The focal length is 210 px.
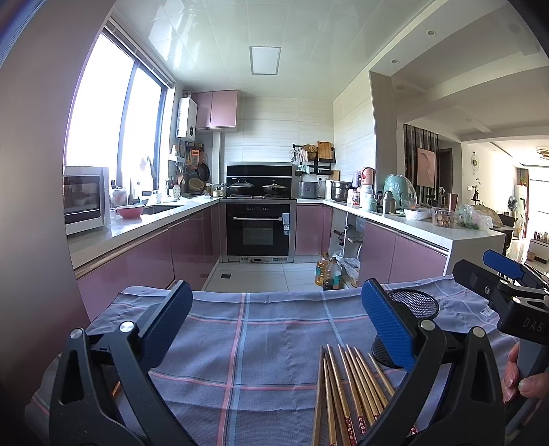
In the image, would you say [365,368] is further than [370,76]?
No

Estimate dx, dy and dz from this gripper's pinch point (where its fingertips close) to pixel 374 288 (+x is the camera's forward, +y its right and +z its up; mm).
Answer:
(-38, 48, 2)

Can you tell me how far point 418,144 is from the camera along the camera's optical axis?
9.945 feet

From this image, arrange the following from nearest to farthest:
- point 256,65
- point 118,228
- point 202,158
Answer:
point 118,228
point 256,65
point 202,158

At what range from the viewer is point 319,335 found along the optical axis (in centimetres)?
32.3

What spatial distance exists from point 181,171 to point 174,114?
2.376ft

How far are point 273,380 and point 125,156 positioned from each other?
1.985 m

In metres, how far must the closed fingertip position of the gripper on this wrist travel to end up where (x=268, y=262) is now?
2.513

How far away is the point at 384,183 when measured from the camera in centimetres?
181.6

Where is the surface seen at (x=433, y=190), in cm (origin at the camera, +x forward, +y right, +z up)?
(315.2, 296.2, 58.8)

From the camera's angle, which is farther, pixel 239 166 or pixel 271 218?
pixel 239 166

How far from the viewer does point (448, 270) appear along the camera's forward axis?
625 mm

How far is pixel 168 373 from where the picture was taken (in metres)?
0.206

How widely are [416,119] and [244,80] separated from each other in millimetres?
2893

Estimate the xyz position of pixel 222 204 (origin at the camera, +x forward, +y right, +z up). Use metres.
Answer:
(2.436, -0.636, 0.198)

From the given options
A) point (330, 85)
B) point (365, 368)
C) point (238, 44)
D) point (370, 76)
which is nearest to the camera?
point (365, 368)

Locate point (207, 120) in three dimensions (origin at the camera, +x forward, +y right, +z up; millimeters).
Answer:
(2505, -928, 1354)

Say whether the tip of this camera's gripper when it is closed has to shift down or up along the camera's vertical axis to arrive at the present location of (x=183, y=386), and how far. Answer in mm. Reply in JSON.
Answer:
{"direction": "down", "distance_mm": 178}

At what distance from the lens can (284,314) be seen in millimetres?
380

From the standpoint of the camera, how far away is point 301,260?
2.615 m

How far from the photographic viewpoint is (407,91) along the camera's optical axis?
201.7 centimetres

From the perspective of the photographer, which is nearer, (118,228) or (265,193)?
(118,228)

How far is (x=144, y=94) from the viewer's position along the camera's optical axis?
155.5cm

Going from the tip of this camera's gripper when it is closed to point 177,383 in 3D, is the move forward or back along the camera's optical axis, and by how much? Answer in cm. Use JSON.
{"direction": "forward", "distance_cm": 6.1}

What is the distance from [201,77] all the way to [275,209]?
1.894 meters

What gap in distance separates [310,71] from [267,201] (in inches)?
64.65

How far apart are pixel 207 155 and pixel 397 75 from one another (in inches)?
108.69
